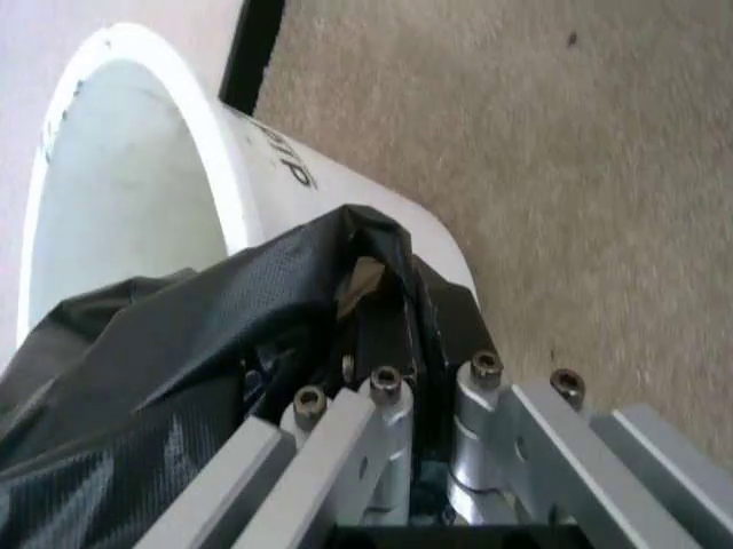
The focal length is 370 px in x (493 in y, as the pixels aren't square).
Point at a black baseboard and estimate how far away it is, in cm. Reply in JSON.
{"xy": [250, 54], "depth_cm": 45.6}
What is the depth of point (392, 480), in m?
0.089
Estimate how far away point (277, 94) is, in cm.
47.2
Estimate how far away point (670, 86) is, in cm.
24.5
